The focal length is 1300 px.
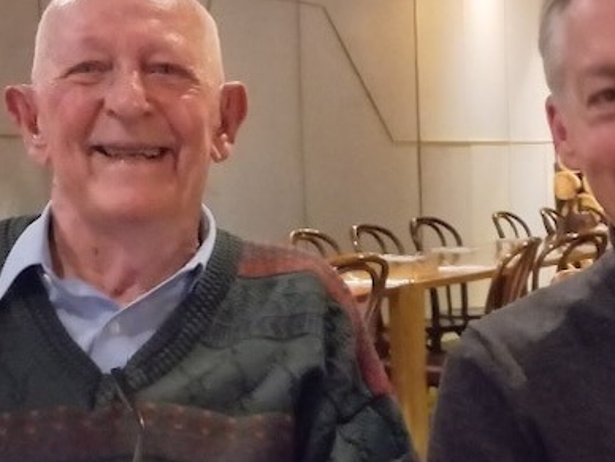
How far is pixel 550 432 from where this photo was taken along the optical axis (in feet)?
3.84

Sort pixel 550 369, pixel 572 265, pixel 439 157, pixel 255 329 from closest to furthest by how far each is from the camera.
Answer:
pixel 550 369 < pixel 255 329 < pixel 572 265 < pixel 439 157

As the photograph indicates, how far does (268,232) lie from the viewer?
247 inches

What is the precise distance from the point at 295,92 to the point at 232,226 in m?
0.85

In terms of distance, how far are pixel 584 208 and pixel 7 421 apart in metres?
6.98

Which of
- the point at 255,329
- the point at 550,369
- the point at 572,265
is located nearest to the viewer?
the point at 550,369

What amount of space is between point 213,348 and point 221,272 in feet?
0.32

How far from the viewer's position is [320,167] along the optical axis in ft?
21.9

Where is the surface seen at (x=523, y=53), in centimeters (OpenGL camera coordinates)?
(140, 115, -840)

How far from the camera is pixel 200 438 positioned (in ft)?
4.43

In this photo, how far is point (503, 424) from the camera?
1.19 meters

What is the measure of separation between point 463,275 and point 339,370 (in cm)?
322

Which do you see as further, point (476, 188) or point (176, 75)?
point (476, 188)

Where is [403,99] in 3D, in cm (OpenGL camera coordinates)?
(54, 73, -730)

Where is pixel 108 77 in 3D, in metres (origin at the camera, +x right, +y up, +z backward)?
(-0.22, 0.17, -1.47)

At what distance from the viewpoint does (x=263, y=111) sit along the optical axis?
6.30 meters

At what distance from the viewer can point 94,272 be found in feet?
4.90

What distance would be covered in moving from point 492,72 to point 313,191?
2.02 meters

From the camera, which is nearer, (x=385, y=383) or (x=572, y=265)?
(x=385, y=383)

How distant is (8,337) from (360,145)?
5633mm

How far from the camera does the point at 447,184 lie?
7.66 m

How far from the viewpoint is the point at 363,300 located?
381 cm

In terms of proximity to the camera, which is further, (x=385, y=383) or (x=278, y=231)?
(x=278, y=231)
